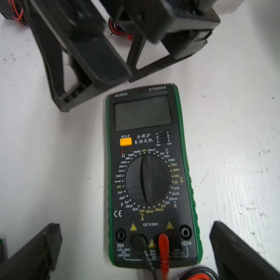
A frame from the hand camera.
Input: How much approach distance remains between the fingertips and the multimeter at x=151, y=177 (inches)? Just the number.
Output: 2
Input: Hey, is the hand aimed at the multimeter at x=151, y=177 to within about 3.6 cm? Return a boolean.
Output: True
